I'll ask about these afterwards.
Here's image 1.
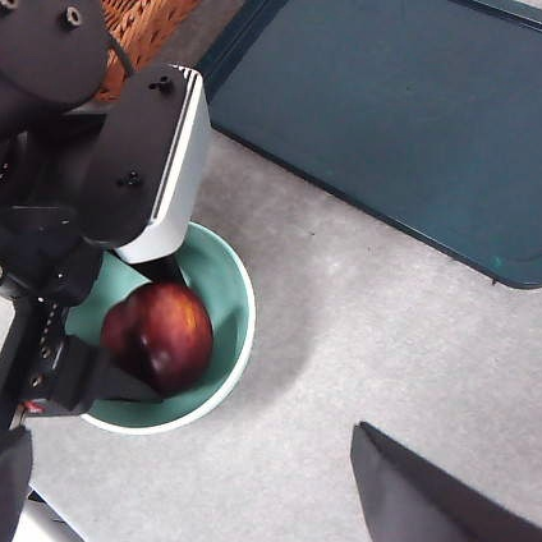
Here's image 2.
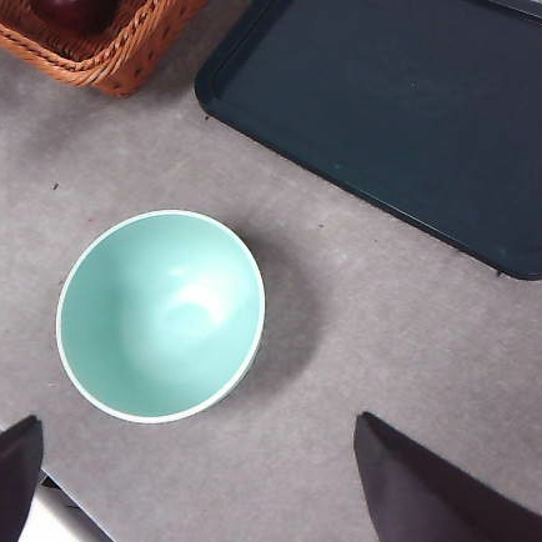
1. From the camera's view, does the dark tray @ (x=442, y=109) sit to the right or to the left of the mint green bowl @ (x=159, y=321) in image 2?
right
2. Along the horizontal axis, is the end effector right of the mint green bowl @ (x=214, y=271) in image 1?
no
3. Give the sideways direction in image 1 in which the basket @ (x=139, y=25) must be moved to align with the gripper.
right
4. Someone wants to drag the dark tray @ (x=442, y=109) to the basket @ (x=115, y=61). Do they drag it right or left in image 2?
left
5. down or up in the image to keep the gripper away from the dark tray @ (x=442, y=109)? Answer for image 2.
down
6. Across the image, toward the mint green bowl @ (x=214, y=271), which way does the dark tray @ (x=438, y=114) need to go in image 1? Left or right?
left
